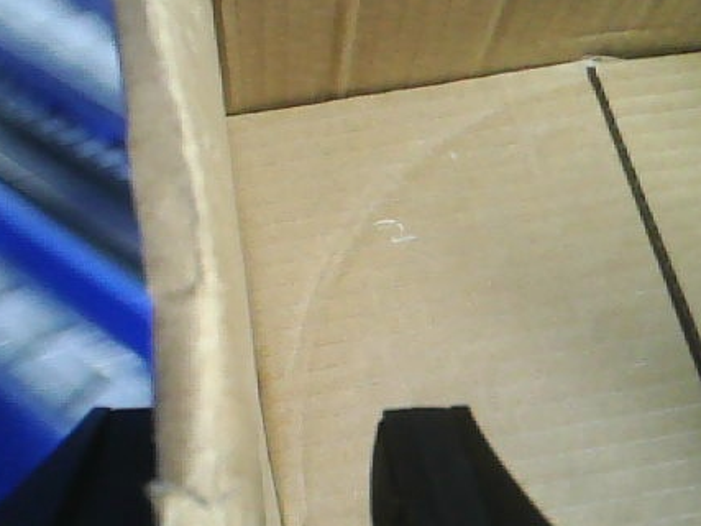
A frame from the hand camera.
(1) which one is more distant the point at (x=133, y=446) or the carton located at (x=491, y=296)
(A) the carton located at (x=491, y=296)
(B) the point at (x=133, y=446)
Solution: A
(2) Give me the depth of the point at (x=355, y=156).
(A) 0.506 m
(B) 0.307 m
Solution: B
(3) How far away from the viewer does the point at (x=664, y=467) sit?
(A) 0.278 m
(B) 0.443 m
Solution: A
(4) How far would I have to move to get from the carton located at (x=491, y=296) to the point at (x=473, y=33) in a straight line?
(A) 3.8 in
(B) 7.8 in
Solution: A
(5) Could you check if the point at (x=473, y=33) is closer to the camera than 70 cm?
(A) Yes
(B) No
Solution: A
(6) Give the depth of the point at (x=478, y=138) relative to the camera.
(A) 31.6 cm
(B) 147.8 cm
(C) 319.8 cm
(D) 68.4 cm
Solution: A
